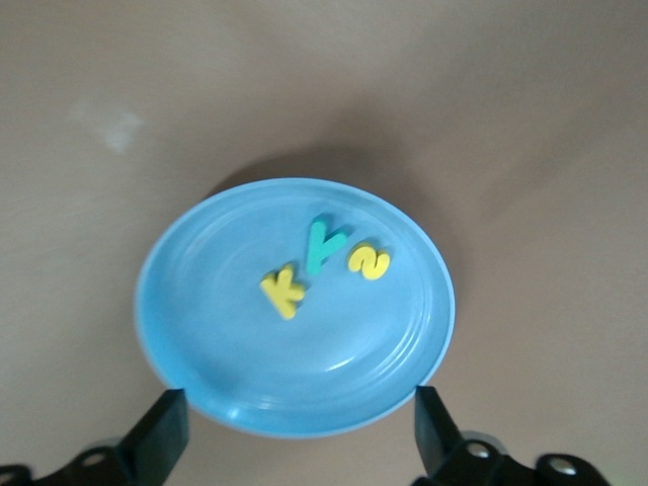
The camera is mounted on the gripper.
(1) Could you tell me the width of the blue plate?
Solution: 0.194 m
